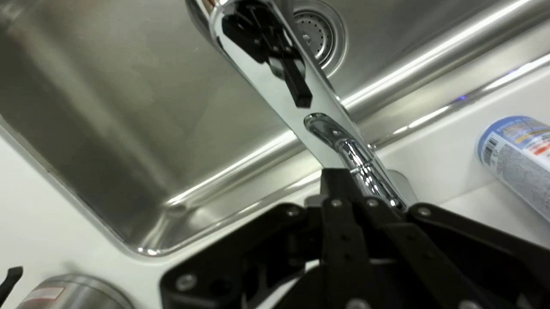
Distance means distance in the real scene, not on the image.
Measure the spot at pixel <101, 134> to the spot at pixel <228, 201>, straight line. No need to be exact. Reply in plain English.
It comes to 233 millimeters.
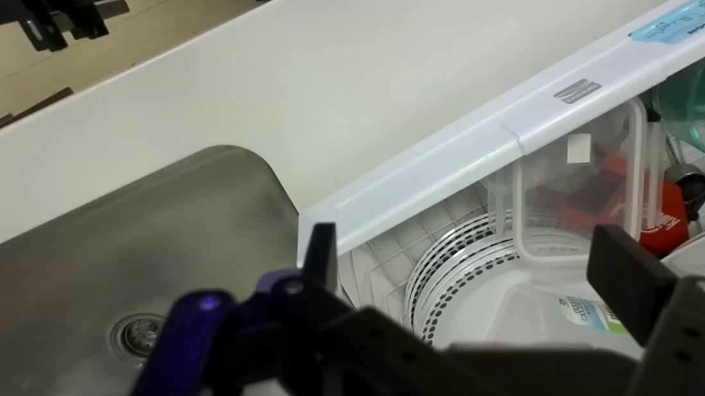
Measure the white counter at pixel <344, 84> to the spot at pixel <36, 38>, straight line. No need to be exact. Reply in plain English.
It comes to 360 millimeters.
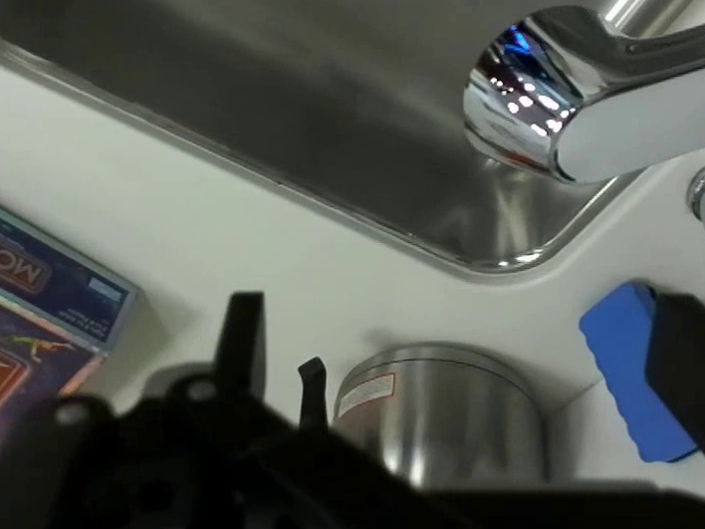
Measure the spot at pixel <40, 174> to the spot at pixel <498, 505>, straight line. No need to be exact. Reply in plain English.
It comes to 468 millimeters.
